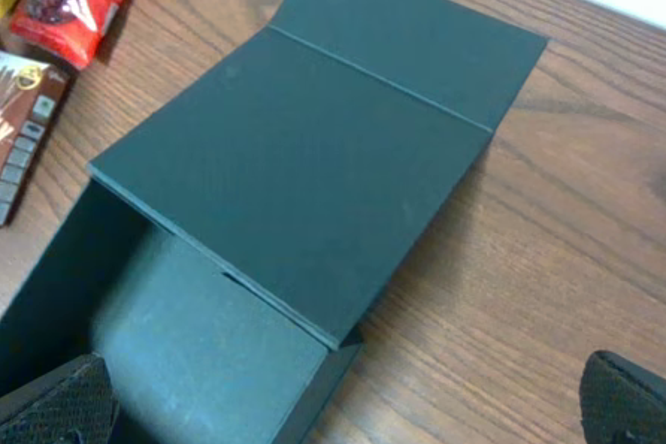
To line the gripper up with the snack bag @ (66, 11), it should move 23.8 centimetres to the left and 5.7 centimetres up.
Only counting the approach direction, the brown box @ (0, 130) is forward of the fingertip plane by 32.4 centimetres.
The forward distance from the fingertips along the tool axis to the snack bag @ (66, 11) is 37.6 centimetres.
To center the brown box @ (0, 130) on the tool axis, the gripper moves 28.8 centimetres to the left and 3.5 centimetres down.
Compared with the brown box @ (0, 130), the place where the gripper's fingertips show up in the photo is lower.
